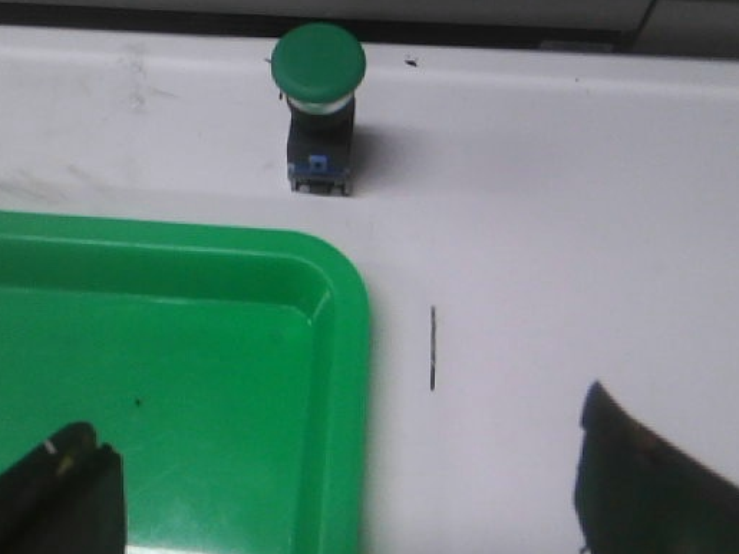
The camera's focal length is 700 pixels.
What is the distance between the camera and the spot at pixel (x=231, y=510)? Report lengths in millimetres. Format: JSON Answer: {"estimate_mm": 281}
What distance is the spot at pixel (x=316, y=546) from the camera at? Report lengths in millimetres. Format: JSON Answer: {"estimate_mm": 256}
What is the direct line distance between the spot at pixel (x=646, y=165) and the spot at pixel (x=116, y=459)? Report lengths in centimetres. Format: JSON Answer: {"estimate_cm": 31.6}
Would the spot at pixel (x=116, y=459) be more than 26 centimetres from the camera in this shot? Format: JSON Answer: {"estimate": false}
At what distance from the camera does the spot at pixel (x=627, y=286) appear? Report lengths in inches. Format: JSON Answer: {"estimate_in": 13.1}
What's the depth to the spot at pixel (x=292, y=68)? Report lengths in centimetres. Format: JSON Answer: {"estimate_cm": 28.3}
